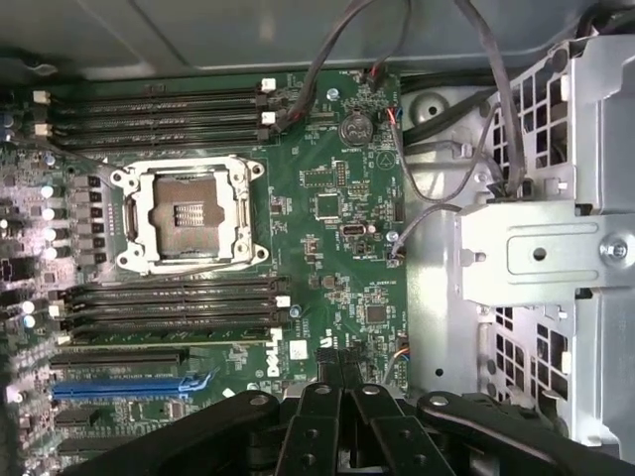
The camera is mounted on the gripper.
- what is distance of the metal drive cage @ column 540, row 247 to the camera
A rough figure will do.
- The metal drive cage @ column 540, row 247 sits about 18 centimeters away.
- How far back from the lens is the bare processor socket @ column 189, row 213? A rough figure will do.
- Approximately 26 centimeters.
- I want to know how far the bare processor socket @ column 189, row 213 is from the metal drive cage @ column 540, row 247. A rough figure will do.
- About 21 centimeters apart.
